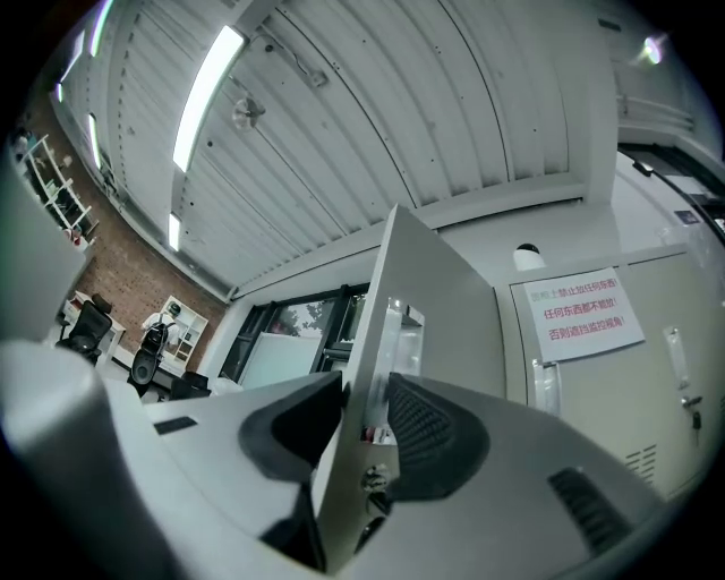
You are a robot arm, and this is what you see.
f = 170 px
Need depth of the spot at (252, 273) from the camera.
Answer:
2.84 meters
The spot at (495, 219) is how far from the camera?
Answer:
0.95 meters
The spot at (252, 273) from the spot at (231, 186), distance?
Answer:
1.81 meters
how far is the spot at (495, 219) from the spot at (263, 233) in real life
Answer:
2.38 meters
